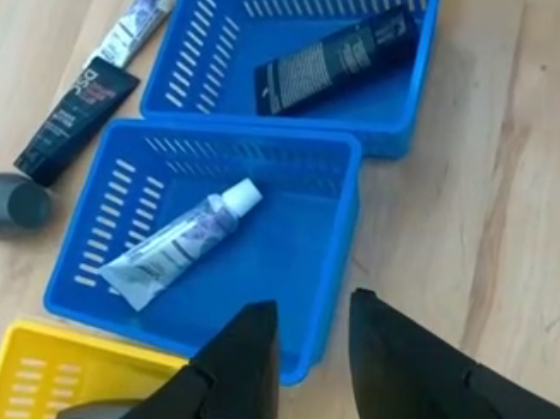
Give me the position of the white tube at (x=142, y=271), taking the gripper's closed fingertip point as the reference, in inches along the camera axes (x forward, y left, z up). (8.0, 2.9, -0.5)
